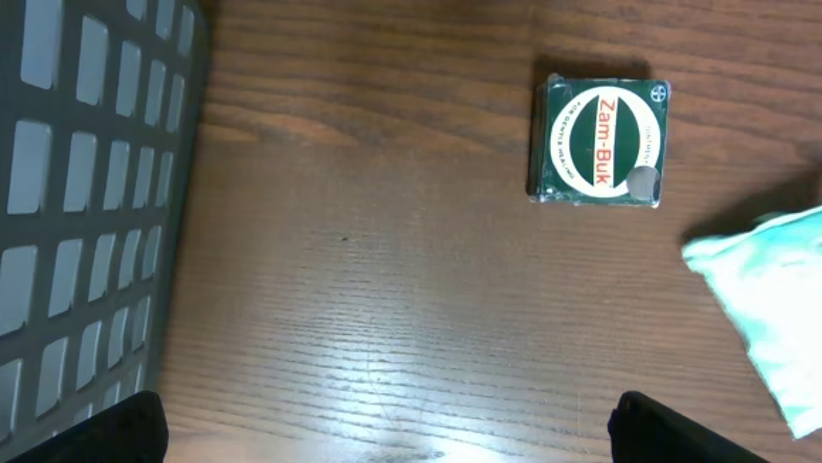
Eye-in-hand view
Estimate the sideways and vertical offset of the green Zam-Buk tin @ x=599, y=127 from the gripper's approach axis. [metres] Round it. It's 0.11 metres right and 0.03 metres up in the gripper's frame.
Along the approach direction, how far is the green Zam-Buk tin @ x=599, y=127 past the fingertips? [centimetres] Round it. Looks like 17 centimetres.
